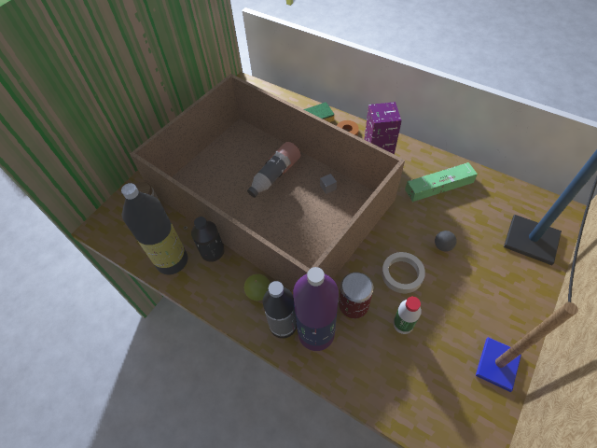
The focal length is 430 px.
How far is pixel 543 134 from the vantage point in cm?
119.5

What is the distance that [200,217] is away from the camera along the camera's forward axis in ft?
3.416

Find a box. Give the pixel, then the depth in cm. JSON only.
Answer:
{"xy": [383, 125], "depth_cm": 111.9}

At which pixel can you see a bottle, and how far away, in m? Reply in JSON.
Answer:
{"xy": [153, 231], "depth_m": 0.954}

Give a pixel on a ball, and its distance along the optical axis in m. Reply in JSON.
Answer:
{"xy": [445, 241], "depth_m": 1.089}

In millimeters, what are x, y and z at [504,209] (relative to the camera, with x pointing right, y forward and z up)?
(572, 1193, 40)

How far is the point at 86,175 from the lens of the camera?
3.813 feet

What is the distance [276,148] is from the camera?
1347mm

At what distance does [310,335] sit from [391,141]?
0.579 metres

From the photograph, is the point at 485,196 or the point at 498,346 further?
the point at 485,196

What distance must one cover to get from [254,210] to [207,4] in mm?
638

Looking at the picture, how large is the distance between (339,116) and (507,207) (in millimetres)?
592

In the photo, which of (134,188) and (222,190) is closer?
(134,188)

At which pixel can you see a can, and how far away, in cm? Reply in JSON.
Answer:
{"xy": [355, 295], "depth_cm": 95.3}

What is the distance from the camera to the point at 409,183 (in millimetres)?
1206

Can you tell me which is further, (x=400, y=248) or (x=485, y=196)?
(x=485, y=196)

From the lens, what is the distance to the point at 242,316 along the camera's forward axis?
1.051 meters

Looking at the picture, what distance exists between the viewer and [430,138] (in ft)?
4.675

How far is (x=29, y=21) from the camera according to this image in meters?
0.867

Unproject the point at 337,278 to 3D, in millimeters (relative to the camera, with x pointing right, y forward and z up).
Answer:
(99, 1098, -140)

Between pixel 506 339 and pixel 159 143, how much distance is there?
101.9 centimetres
